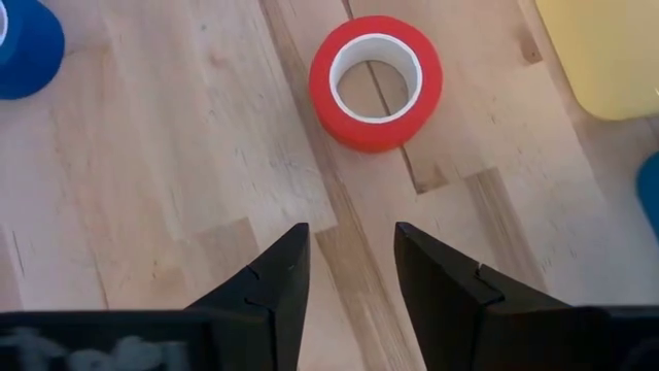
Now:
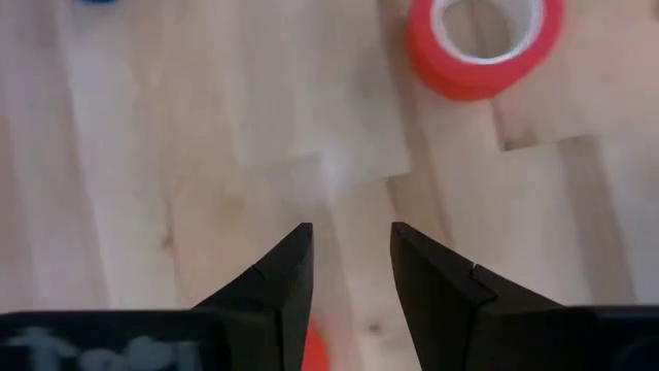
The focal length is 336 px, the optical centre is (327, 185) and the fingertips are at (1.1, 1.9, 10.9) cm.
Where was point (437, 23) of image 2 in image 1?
[334, 92]
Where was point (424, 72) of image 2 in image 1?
[334, 133]
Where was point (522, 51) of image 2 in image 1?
[412, 107]
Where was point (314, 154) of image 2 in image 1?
[244, 217]
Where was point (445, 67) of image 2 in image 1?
[348, 130]
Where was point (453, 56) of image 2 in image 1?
[354, 119]
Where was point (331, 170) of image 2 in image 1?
[262, 231]
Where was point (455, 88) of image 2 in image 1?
[363, 145]
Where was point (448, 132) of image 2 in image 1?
[367, 182]
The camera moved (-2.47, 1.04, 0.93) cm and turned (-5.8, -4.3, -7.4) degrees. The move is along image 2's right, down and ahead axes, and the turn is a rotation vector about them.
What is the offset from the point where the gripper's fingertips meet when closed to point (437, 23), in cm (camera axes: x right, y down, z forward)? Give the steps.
Match in image 1: (334, 92)
Lens distortion: small
With the camera's turn undone = (334, 92) rotated by (5.8, 4.3, 7.4) degrees = (375, 57)
Shift in x = 375 - 437 = -62 px
Pixels from centre = 375 - 327 = 48 px
Depth = (focal length * move right - pixels from centre * move ahead) / shift = (336 * (-2.47) - 48 * 0.93) / (-62) = (-829.92 - 44.64) / (-62) = -874.56 / (-62) = 14.1 cm
Right of the camera = (x - centre x) * depth / focal length = (437 - 327) * 14.1 / 336 = 4.6 cm
Down from the camera = (y - centre y) * depth / focal length = (23 - 185) * 14.1 / 336 = -6.8 cm
From the fingertips = (right, down, depth) - fingertips = (4.6, -6.8, 14.1) - (1.1, 1.9, 10.9) = (3.5, -8.7, 3.2) cm
Would the fingertips close on that exact spot? no
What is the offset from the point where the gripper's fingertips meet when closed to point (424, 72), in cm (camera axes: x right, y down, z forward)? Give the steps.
Match in image 1: (334, 133)
Lens distortion: small
With the camera's turn undone = (334, 133) rotated by (5.8, 4.3, 7.4) degrees = (369, 100)
Shift in x = 369 - 424 = -55 px
Pixels from centre = 369 - 327 = 42 px
Depth = (focal length * move right - pixels from centre * move ahead) / shift = (336 * (-2.47) - 42 * 0.93) / (-55) = (-829.92 - 39.06) / (-55) = -868.98 / (-55) = 15.8 cm
Right of the camera = (x - centre x) * depth / focal length = (424 - 327) * 15.8 / 336 = 4.6 cm
Down from the camera = (y - centre y) * depth / focal length = (72 - 185) * 15.8 / 336 = -5.3 cm
From the fingertips = (right, down, depth) - fingertips = (4.6, -5.3, 15.8) - (1.1, 1.9, 10.9) = (3.5, -7.2, 4.9) cm
Would the fingertips close on that exact spot? no
